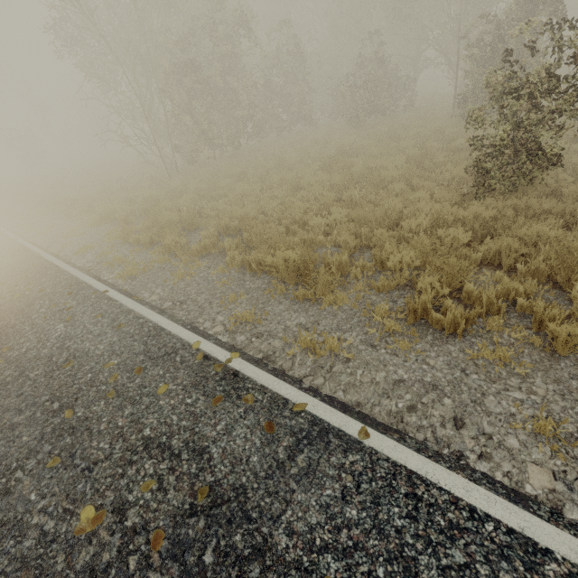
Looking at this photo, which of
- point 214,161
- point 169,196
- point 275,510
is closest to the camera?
point 275,510

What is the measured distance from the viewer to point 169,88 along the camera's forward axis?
14344 mm

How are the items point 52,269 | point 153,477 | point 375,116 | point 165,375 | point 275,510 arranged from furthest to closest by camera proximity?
point 375,116 > point 52,269 > point 165,375 > point 153,477 > point 275,510

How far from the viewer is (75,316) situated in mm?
5316

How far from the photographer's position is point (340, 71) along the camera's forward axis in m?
27.0

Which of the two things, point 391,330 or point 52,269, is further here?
point 52,269

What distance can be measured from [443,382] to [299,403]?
161cm

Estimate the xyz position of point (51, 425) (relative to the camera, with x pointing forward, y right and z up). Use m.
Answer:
(3.32, -2.74, -1.57)

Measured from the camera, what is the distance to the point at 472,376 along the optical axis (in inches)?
126

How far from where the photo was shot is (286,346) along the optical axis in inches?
159

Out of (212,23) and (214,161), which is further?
(214,161)

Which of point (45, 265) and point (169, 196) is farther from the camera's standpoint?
point (169, 196)

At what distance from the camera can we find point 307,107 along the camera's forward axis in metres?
19.3

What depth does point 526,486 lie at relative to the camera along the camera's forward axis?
230 cm

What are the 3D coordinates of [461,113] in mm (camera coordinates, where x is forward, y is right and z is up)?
(13461, 8013, 8182)

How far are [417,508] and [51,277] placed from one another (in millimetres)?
8600

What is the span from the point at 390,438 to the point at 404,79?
74.9 ft

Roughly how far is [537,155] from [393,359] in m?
4.79

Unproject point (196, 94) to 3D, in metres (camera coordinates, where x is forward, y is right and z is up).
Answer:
(14.64, -4.69, 9.86)

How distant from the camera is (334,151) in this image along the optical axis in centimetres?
1318

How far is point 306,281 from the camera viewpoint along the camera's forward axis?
17.0 ft

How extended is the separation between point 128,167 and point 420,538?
2553 cm

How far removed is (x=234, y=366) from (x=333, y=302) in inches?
72.2
